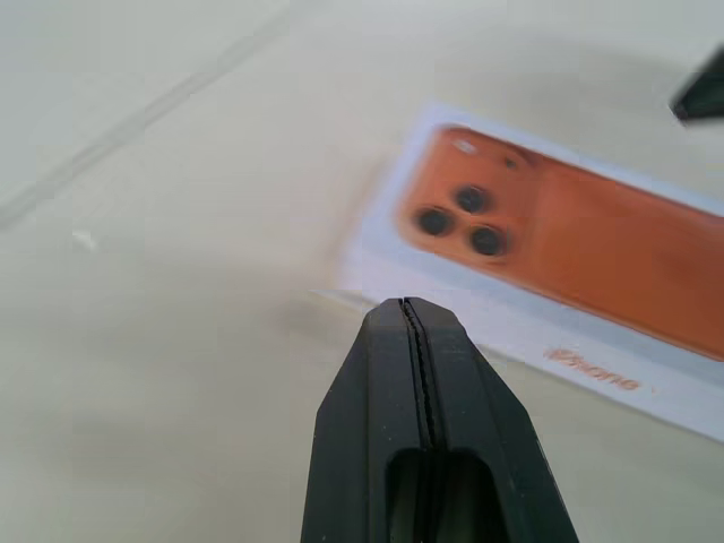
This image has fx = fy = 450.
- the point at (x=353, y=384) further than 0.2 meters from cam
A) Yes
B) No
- B
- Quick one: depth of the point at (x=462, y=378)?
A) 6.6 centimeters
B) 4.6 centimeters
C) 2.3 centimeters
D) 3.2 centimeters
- A
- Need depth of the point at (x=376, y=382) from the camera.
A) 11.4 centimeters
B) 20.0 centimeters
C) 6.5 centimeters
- C
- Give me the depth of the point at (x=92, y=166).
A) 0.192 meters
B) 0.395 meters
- A
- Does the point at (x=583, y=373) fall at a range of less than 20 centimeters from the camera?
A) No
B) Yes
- B
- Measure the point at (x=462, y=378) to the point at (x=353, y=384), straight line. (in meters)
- 0.016 meters.
